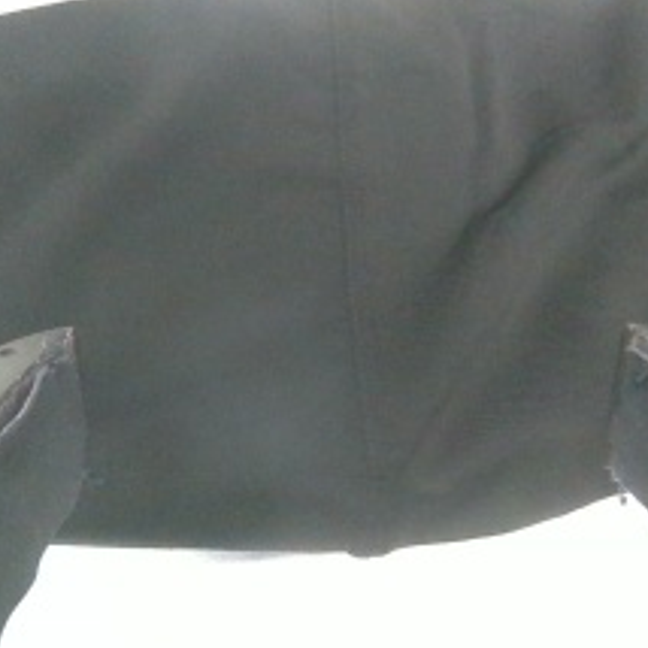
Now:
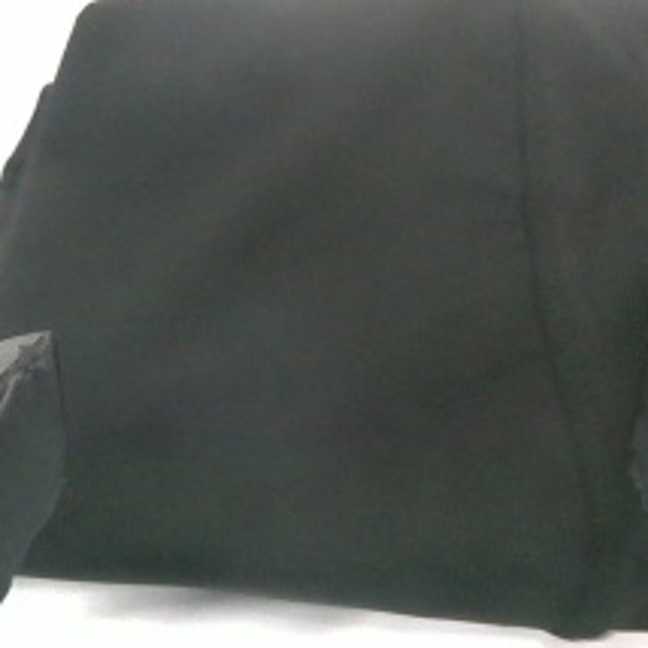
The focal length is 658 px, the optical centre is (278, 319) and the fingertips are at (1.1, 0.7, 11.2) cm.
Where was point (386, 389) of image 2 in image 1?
[204, 358]
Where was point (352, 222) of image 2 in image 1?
[179, 213]
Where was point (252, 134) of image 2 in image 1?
[85, 141]
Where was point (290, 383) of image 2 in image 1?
[120, 360]
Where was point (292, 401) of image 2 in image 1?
[121, 375]
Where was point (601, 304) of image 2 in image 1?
[401, 268]
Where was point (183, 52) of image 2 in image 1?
[15, 73]
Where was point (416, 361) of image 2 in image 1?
[232, 332]
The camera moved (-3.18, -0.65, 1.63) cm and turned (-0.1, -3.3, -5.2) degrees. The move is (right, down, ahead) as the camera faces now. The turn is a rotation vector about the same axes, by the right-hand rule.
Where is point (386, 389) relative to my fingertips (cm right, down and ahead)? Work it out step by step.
Match in image 1: (204, 358)
Lens distortion: small
Corrected for the turn = (204, 358) rotated by (0.1, 3.3, 5.2) degrees = (239, 352)
Parallax in x = 239 - 386 = -147 px
Pixels from centre = 239 - 278 = -39 px
Depth = (focal length * move right - pixels from centre * move ahead) / parallax = (658 * (-3.18) - (-39) * 1.63) / (-147) = (-2092.44 - (-63.57)) / (-147) = -2028.87 / (-147) = 13.8 cm
Right of the camera = (x - centre x) * depth / focal length = (386 - 278) * 13.8 / 658 = 2.3 cm
Down from the camera = (y - centre y) * depth / focal length = (389 - 319) * 13.8 / 658 = 1.5 cm
Offset = (right, down, depth) - fingertips = (2.3, 1.5, 13.8) - (1.1, 0.7, 11.2) = (1.2, 0.8, 2.6) cm
Between the fingers? no
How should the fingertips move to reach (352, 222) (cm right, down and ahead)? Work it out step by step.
Match in image 1: (179, 213)
Lens distortion: small
Corrected for the turn = (179, 213) rotated by (0.1, 3.3, 5.2) degrees = (227, 206)
Parallax in x = 227 - 352 = -125 px
Pixels from centre = 227 - 278 = -51 px
Depth = (focal length * move right - pixels from centre * move ahead) / parallax = (658 * (-3.18) - (-51) * 1.63) / (-125) = (-2092.44 - (-83.13)) / (-125) = -2009.31 / (-125) = 16.1 cm
Right of the camera = (x - centre x) * depth / focal length = (352 - 278) * 16.1 / 658 = 1.8 cm
Down from the camera = (y - centre y) * depth / focal length = (222 - 319) * 16.1 / 658 = -2.4 cm
Offset = (right, down, depth) - fingertips = (1.8, -2.4, 16.1) - (1.1, 0.7, 11.2) = (0.7, -3.1, 4.9) cm
Between the fingers? no
